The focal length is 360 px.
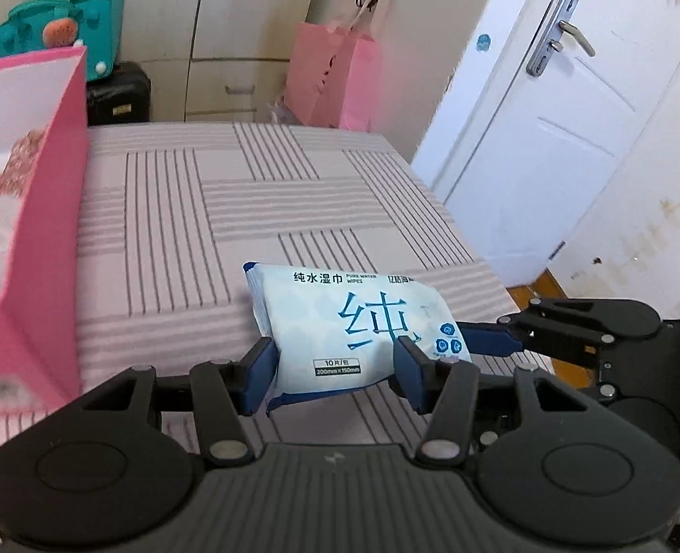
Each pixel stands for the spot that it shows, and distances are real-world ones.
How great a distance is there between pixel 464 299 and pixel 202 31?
3.311 feet

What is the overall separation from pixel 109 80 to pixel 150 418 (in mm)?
905

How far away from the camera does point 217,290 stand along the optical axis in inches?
9.74

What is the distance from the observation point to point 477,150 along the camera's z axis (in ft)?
2.369

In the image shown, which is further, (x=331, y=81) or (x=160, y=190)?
(x=331, y=81)

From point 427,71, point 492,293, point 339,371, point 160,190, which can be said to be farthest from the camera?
point 427,71

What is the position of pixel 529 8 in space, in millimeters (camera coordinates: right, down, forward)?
(356, -489, 460)

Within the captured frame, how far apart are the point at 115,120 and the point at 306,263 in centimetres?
74.1

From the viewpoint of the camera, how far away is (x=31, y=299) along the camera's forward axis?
109mm

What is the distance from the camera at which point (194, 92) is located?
95.9cm

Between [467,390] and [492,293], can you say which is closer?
[467,390]

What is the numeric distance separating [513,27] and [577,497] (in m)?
0.724

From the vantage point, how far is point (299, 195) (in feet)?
1.135

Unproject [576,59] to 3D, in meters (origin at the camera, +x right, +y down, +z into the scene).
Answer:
(0.547, -0.485, 0.580)

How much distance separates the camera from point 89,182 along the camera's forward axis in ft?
0.879

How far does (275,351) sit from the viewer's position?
13.7cm

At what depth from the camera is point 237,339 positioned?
229mm

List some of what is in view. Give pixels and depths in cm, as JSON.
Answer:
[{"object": "bed", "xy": [240, 194], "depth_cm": 32.1}, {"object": "pink box", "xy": [55, 213], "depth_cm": 16.0}]
